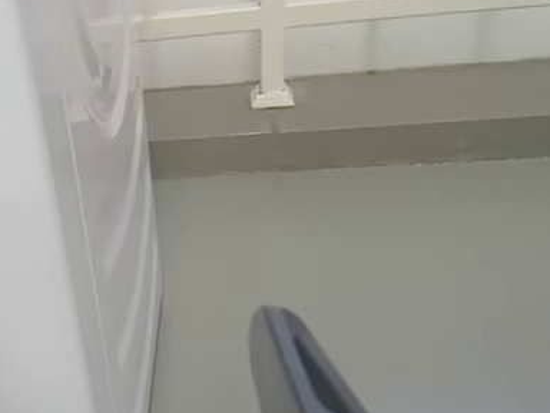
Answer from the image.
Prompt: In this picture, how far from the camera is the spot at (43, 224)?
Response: 35.3cm

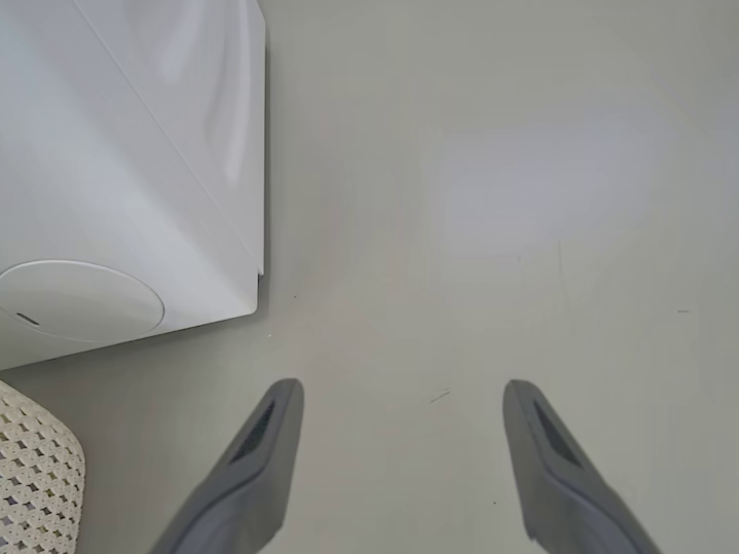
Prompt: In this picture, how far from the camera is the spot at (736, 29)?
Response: 42.0cm

